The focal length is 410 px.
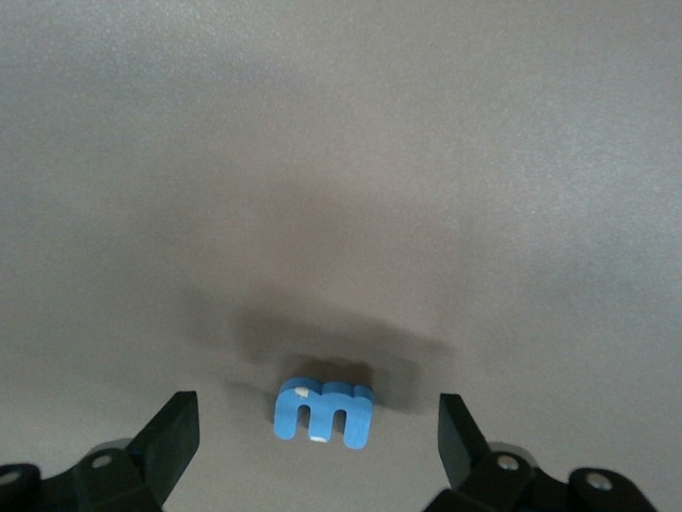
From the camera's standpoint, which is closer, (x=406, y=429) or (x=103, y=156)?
(x=103, y=156)

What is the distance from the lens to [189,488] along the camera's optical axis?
17.8 centimetres

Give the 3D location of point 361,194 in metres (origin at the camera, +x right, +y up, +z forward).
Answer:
(0.006, 0.022, 0.139)

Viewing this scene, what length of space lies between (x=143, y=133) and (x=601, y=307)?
170 millimetres

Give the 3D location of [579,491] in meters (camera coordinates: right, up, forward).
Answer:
(0.053, -0.053, 0.093)

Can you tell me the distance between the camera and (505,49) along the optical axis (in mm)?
125

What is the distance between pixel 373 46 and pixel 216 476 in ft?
0.581

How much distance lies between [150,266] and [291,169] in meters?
0.063

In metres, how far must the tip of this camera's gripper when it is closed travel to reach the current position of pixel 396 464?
0.039

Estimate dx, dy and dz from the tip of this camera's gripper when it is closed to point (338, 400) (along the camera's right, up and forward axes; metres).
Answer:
(0.008, 0.010, -0.010)

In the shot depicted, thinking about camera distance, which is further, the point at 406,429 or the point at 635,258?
the point at 406,429

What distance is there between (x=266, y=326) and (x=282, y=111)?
3.01 inches

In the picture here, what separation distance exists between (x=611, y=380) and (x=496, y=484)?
0.089 m

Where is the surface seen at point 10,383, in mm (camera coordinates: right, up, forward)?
(-135, -50, 166)

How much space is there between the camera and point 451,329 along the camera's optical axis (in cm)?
15.2

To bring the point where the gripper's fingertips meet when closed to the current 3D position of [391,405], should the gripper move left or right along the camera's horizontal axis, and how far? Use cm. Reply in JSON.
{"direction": "right", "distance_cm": 2.9}

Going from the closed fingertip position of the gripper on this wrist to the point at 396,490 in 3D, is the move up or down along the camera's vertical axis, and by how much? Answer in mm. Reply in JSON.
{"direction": "down", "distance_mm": 35}

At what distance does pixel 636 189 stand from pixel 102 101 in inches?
7.00

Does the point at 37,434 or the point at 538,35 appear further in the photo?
the point at 37,434

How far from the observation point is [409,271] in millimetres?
146

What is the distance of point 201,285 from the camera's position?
0.495ft

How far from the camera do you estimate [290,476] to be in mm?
174

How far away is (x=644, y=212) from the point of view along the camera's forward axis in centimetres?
13.7

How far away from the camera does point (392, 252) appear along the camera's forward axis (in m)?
0.145

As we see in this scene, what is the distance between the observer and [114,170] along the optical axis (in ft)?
0.459
